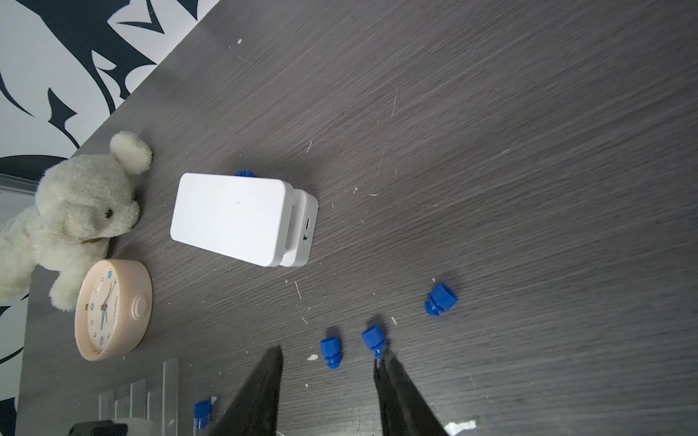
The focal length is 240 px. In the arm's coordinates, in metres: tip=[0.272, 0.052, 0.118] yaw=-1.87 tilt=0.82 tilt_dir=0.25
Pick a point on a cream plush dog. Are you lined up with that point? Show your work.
Cream plush dog: pixel (85, 209)
Going straight down, the gripper lands at: (408, 318)
Error right in the picture ~ -0.383 m
Error up in the picture ~ 0.106 m
Picture right, in the arm's axes = (cos(yaw), sin(yaw)) = (cos(-1.87), sin(-1.87)) = (-0.295, -0.956)
Picture up, in the arm's axes = (-sin(yaw), cos(yaw)) = (0.956, -0.295)
Move = error right * picture right + error up * picture up = -0.383 * (-0.295, -0.956) + 0.106 * (0.956, -0.295) = (0.214, 0.335) m
Goal = tip + move = (0.272, 0.052) + (0.214, 0.335) = (0.486, 0.387) m
Distance to move = sqrt(0.214**2 + 0.335**2) = 0.398 m
Lined up (within 0.02 m)? 0.398 >= 0.02, so no
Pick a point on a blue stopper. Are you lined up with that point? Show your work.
Blue stopper: pixel (442, 300)
Going straight down, the gripper lands at: (408, 318)
Error right in the picture ~ 0.027 m
Error up in the picture ~ 0.014 m
Picture right, in the arm's axes = (cos(yaw), sin(yaw)) = (cos(-1.87), sin(-1.87)) = (-0.295, -0.956)
Picture up, in the arm's axes = (-sin(yaw), cos(yaw)) = (0.956, -0.295)
Move = error right * picture right + error up * picture up = 0.027 * (-0.295, -0.956) + 0.014 * (0.956, -0.295) = (0.005, -0.030) m
Goal = tip + move = (0.272, 0.052) + (0.005, -0.030) = (0.277, 0.022) m
Distance to move = sqrt(0.005**2 + (-0.030)**2) = 0.030 m
Lined up (within 0.02 m)? 0.030 >= 0.02, so no
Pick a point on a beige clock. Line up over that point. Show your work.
Beige clock: pixel (115, 298)
Going straight down, the gripper lands at: (408, 318)
Error right in the picture ~ -0.374 m
Error up in the picture ~ 0.000 m
Picture right, in the arm's axes = (cos(yaw), sin(yaw)) = (cos(-1.87), sin(-1.87)) = (-0.295, -0.956)
Picture up, in the arm's axes = (-sin(yaw), cos(yaw)) = (0.956, -0.295)
Move = error right * picture right + error up * picture up = -0.374 * (-0.295, -0.956) + 0.000 * (0.956, -0.295) = (0.110, 0.358) m
Goal = tip + move = (0.272, 0.052) + (0.110, 0.358) = (0.382, 0.410) m
Distance to move = sqrt(0.110**2 + 0.358**2) = 0.375 m
Lined up to begin with (within 0.02 m)? 0.375 >= 0.02, so no
